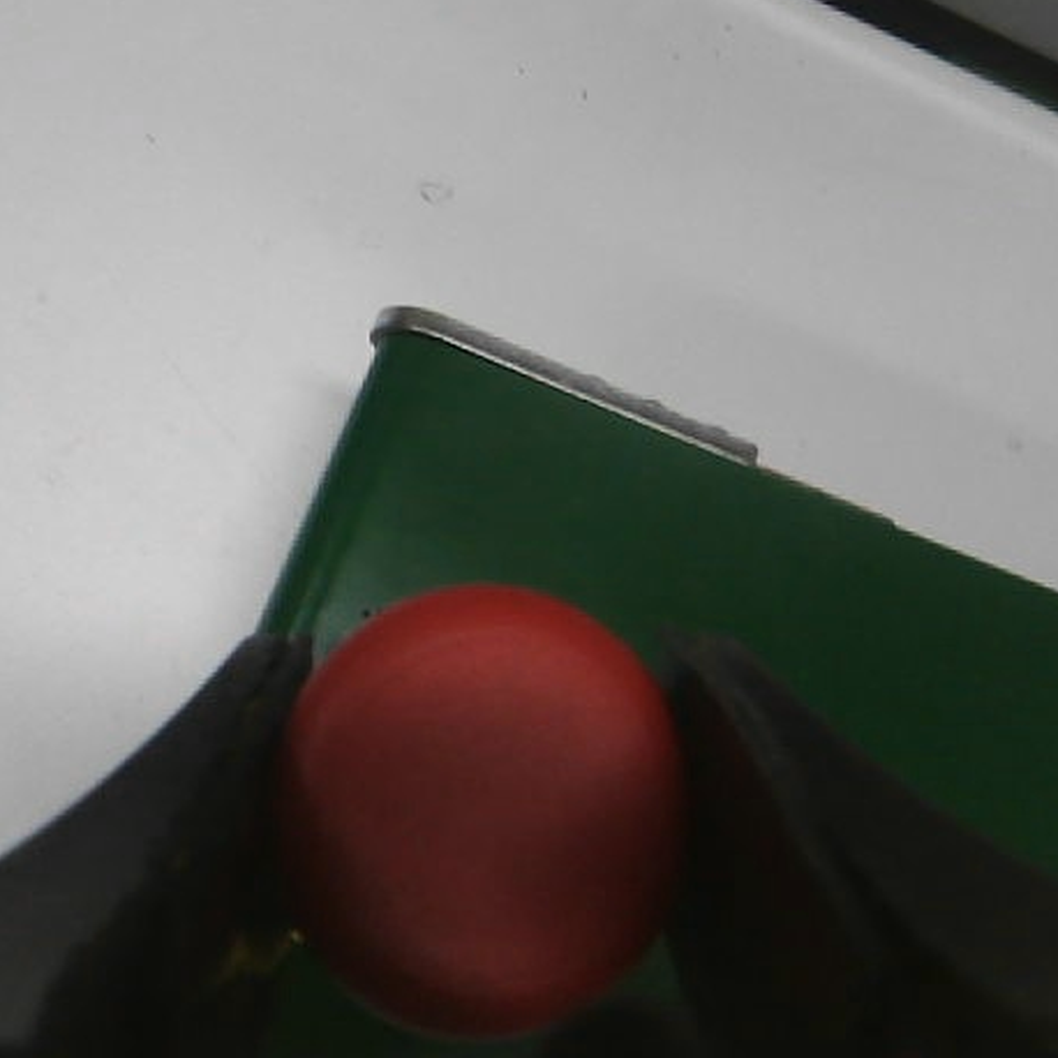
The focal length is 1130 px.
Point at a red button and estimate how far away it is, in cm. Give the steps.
Location: (488, 807)
Edges: (278, 810), (680, 810)
Size in the image = 680 - 278 = 402 px
Real size ~ 3.6 cm
Depth = focal length * real size / size in the image = 1130 * 3.6 / 402 = 10.1 cm
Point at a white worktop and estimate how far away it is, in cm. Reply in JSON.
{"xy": [38, 296], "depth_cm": 27.7}
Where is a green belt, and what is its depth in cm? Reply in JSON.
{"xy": [661, 574], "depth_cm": 21.9}
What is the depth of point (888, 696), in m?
0.222
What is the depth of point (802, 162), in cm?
33.6
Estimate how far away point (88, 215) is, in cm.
28.6
